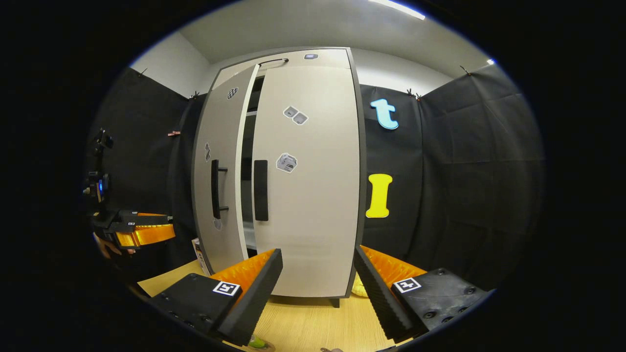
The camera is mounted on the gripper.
### How far away does pixel (332,114) sit from the point where this was shot (m)? Round it. Return JSON.
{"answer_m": 0.37}

### Is distance camera to the tall grey two-door cabinet seen at (293,171) smaller than 0.8 m? Return JSON.
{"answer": true}

### Looking at this photo, what's the depth of pixel (324,258) (m)? Round it. Return JSON.
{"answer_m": 0.38}

### Is pixel (292,248) more than 0.8 m from where the picture was taken? Return JSON.
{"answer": false}

### Which is closer to the camera if you compare pixel (324,143) and pixel (388,214)? Return JSON.
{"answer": "pixel (324,143)"}

### Estimate how far the tall grey two-door cabinet seen at (293,171) lies from pixel (324,258) in the physical scene. Give it in m. Round it. Return JSON.
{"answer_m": 0.28}

